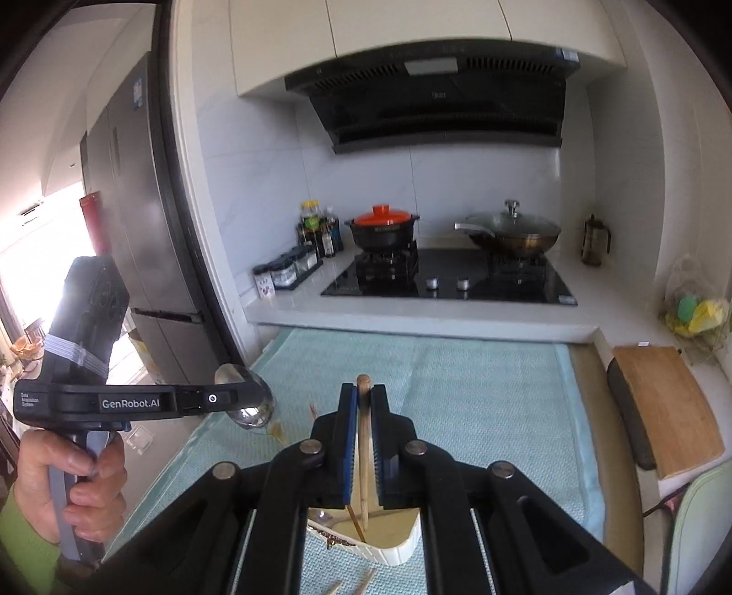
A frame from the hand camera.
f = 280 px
Which is the more faraway one, point (x=598, y=384) or point (x=338, y=475)? Format: JSON
=> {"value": "point (x=598, y=384)"}
Which is the more faraway one, point (x=157, y=454) or point (x=479, y=142)? Format: JSON
=> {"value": "point (x=157, y=454)"}
Which is the more faraway one, point (x=408, y=202) or point (x=340, y=474)? Format: JSON
=> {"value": "point (x=408, y=202)"}
Give me the depth of point (x=469, y=182). Use centimetres. Format: JSON
=> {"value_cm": 95.8}
Report the point-to-point distance between point (x=157, y=454) and point (x=340, y=474). Use centimetres. Format: JSON
=> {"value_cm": 199.0}
Please determine how far apart point (x=469, y=182) and point (x=338, y=475) are. Use centimetres. Format: JSON
=> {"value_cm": 114.1}
